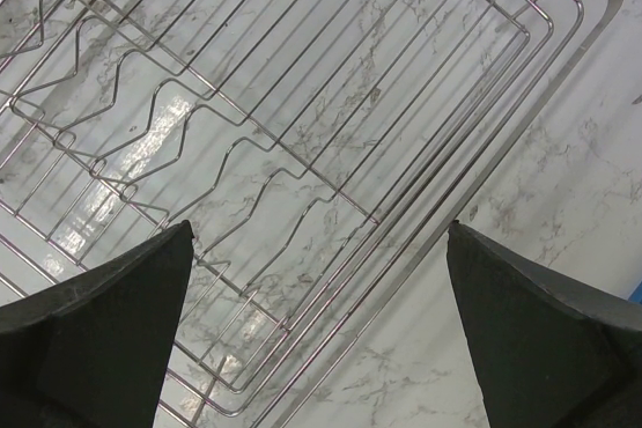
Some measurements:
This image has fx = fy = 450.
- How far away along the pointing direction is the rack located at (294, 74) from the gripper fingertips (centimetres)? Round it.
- 22 cm
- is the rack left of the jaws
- yep
